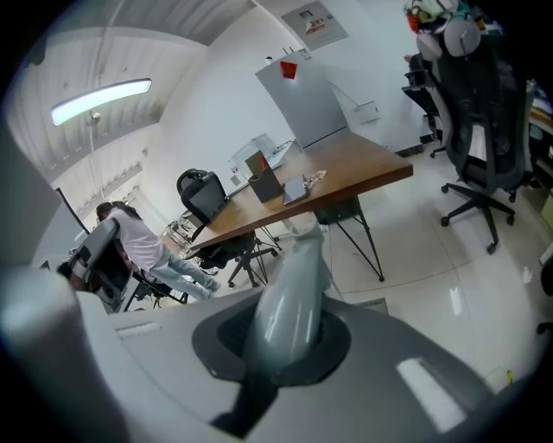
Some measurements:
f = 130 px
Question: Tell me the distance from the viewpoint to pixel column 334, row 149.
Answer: Somewhere near 50.0 cm.

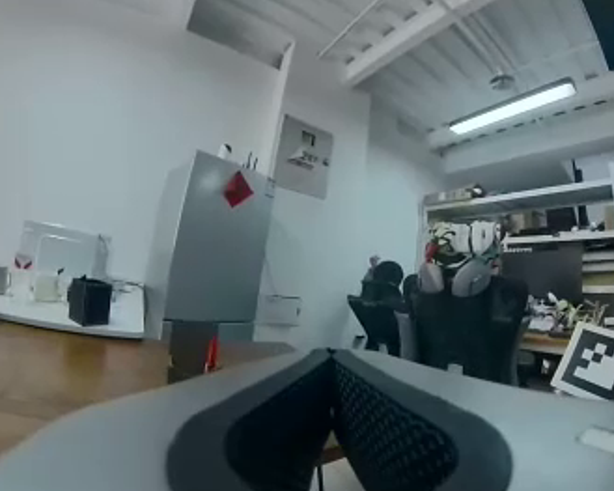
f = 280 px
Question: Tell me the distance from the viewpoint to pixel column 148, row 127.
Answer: Somewhere near 172.4 cm.

